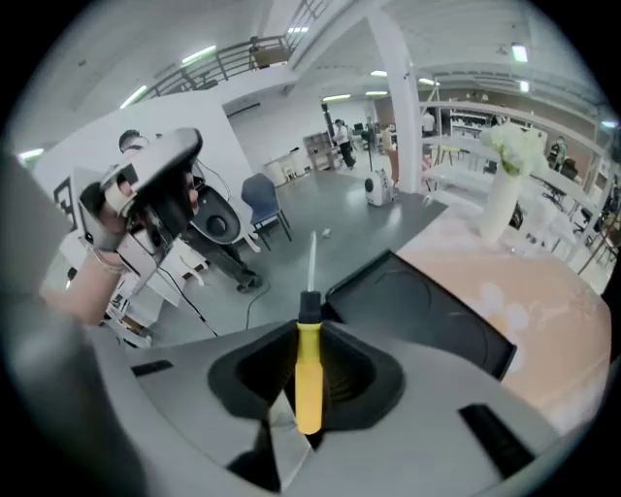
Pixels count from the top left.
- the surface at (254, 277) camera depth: 161.8cm.
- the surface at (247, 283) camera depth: 157.1cm.
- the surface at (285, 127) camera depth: 363.8cm.
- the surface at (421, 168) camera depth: 154.2cm.
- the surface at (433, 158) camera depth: 226.0cm.
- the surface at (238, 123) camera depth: 305.5cm.
